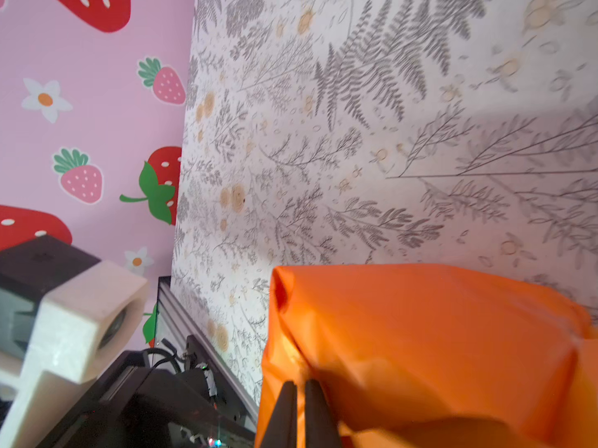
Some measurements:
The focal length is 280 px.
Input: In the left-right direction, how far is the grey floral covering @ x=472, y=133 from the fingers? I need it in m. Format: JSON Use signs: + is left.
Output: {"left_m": -0.107}
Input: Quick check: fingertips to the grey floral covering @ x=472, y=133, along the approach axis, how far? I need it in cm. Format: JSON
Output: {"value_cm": 12.5}
